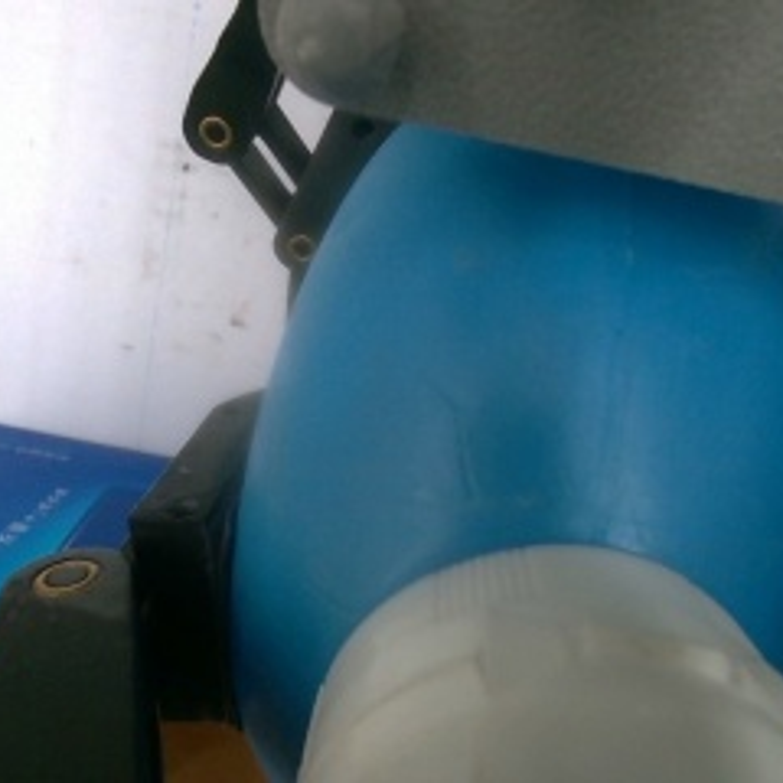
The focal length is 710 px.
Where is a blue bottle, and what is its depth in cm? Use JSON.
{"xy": [549, 380], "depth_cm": 6.8}
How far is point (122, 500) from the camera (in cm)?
31.8
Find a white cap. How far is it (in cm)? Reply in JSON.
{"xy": [549, 663], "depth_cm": 5.1}
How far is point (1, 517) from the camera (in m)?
0.284
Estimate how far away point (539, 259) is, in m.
0.071
